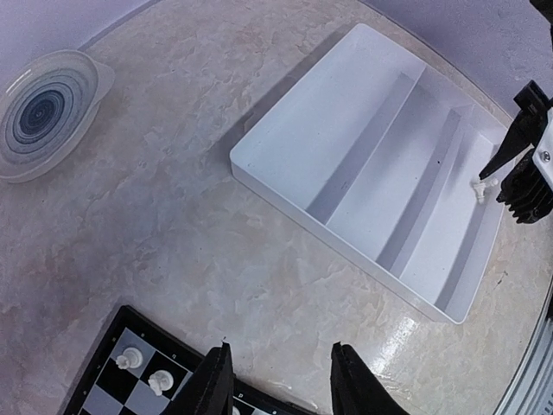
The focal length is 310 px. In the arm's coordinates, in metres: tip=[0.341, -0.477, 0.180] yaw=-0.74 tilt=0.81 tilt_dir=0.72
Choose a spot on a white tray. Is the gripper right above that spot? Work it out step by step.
White tray: pixel (373, 149)
Spot straight below the gripper: (259, 332)
Offset right in the image ~ 0.123 m
Offset up in the image ~ 0.183 m
Image right, in the arm's axes = (cos(yaw), sin(yaw)) = (cos(-0.74), sin(-0.74)) = (0.738, -0.674)
Image up, in the arm's axes = (-sin(yaw), cos(yaw)) = (0.674, 0.738)
Move = offset right * image right + offset up * image up = 0.123 * (0.738, -0.674) + 0.183 * (0.674, 0.738) = (0.214, 0.052) m
Goal = tip + move = (0.341, -0.477) + (0.214, 0.052) = (0.555, -0.425) m
Length of the move = sqrt(0.214**2 + 0.052**2) = 0.220 m
Lined up (within 0.02 m)? 0.220 >= 0.02, so no
